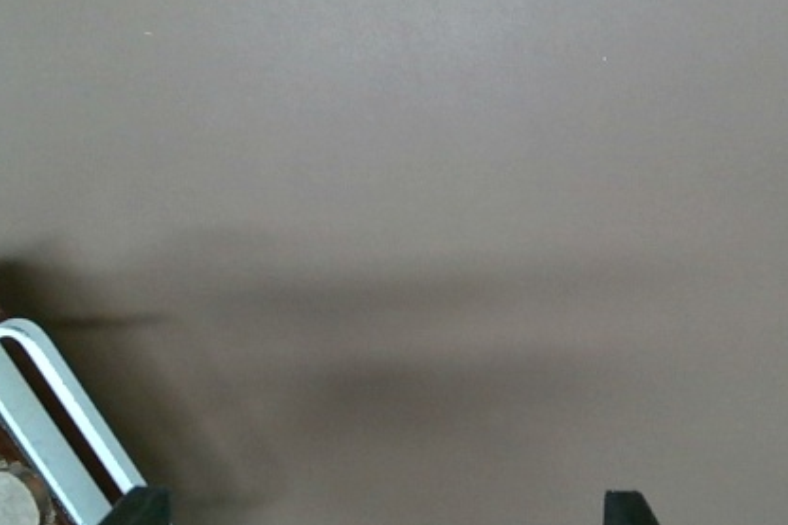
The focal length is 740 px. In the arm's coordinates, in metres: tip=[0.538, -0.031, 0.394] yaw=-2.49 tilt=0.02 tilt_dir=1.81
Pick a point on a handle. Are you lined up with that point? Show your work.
Handle: at (42, 412)
Where the gripper would land: (420, 202)
Error right in the picture ~ -0.218 m
Error up in the picture ~ -0.098 m
Picture right, in the arm's axes = (cos(yaw), sin(yaw)) = (cos(-2.49), sin(-2.49)) = (-0.795, -0.606)
Picture up, in the arm's axes = (-sin(yaw), cos(yaw)) = (0.606, -0.795)
Move = error right * picture right + error up * picture up = -0.218 * (-0.795, -0.606) + (-0.098) * (0.606, -0.795) = (0.114, 0.210) m
Goal = tip + move = (0.538, -0.031) + (0.114, 0.210) = (0.652, 0.179) m
Length of the move = sqrt(0.114**2 + 0.210**2) = 0.239 m
Lined up (within 0.02 m)? 0.239 >= 0.02, so no
